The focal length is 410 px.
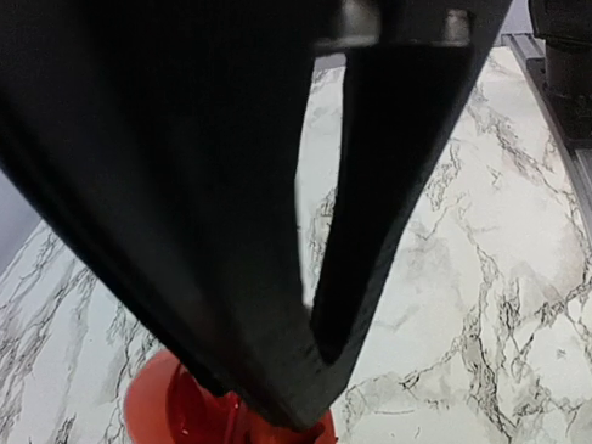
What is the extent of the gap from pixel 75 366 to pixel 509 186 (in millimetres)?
409

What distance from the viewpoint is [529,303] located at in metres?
0.231

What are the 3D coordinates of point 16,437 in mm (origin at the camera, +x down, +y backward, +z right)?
(190, -273, -252)

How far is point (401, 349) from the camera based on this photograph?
241mm

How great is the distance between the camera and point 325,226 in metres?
0.345

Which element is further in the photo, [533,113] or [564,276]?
[533,113]

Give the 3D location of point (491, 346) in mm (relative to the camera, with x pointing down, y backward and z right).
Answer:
(73, -220, 119)

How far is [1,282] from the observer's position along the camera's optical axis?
0.482m

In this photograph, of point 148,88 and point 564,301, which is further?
point 564,301

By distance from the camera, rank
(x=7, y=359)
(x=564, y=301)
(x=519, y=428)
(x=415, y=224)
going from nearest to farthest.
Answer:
(x=519, y=428) < (x=564, y=301) < (x=415, y=224) < (x=7, y=359)

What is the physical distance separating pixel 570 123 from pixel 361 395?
1.062 feet

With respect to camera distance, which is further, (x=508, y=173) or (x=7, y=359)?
(x=7, y=359)

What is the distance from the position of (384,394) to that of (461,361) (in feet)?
0.164

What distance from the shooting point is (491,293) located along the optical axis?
24.6cm

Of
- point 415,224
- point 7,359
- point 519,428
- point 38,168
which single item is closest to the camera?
point 38,168

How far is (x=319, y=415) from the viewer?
6.5 cm

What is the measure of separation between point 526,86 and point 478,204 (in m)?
0.215

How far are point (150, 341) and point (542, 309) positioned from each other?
0.967 feet

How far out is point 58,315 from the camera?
0.380 meters

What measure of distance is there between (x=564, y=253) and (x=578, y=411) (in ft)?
0.375

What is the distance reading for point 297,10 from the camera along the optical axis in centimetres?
3.0

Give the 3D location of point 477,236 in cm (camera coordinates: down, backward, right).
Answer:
(0.9, -28.4, 13.4)

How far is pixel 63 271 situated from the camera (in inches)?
17.25
